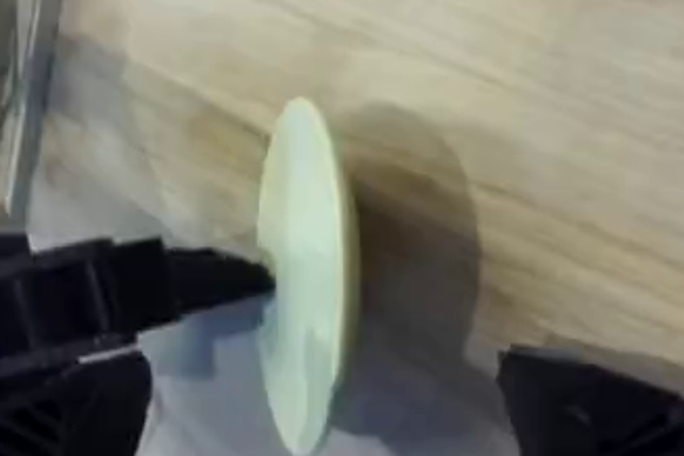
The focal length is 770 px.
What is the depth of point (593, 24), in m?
0.205
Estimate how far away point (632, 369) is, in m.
0.200
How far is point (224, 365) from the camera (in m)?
0.324
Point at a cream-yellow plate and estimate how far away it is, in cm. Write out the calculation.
Pixel: (306, 208)
Opposite edges: (307, 101), (307, 454)
Apparent span = 454 - 101 = 353 px
Actual span: about 10.4 cm
Depth = focal length * actual span / apparent span = 770 * 10.4 / 353 = 22.7 cm
